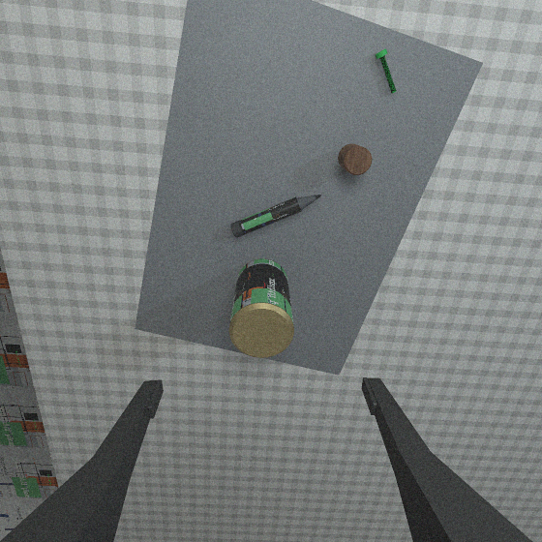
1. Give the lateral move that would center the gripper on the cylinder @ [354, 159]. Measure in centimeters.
Right: 9.7 centimeters
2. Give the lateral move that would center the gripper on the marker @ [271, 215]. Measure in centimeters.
Right: 1.1 centimeters
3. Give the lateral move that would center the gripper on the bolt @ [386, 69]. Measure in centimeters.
Right: 12.9 centimeters
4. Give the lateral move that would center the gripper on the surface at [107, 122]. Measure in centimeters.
Left: 16.7 centimeters
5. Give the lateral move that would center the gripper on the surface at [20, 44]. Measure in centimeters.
Left: 24.0 centimeters
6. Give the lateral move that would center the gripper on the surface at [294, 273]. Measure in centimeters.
Right: 4.2 centimeters
